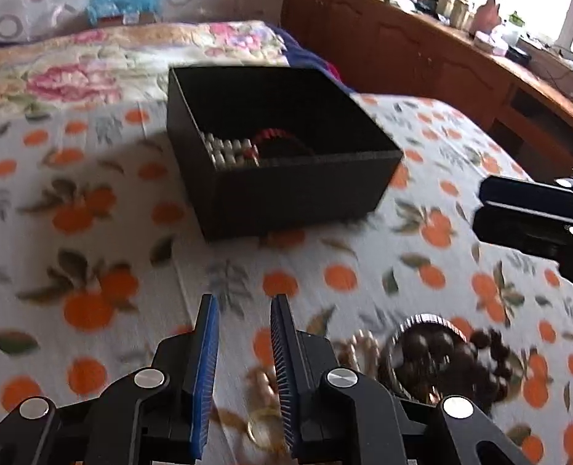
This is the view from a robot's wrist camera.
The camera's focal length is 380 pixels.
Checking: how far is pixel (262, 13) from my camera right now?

About 1.998 m

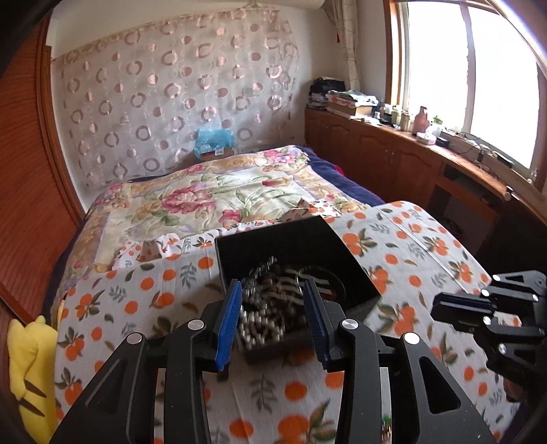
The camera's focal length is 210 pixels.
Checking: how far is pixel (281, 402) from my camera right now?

About 0.141 m

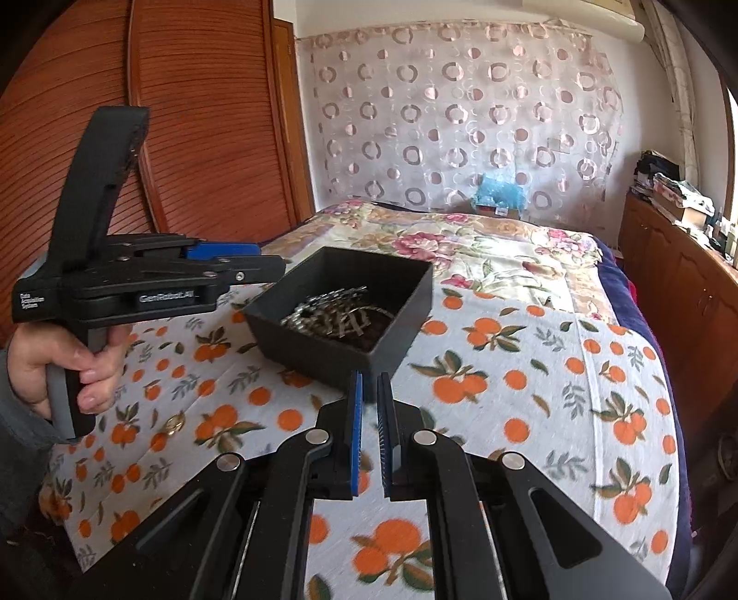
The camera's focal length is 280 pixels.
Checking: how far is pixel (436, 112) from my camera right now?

About 1.542 m

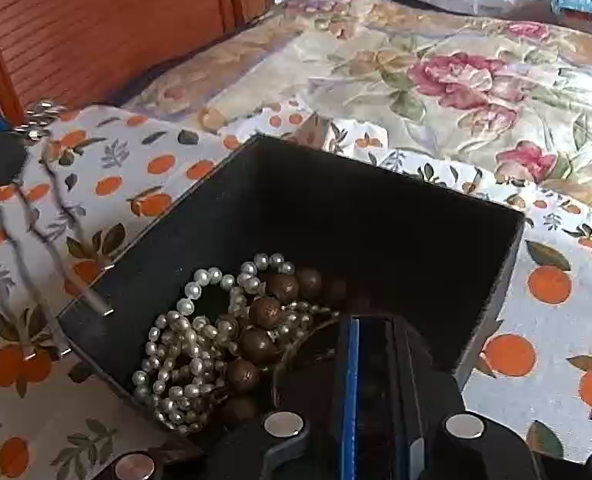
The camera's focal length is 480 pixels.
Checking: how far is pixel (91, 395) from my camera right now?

About 0.198 m

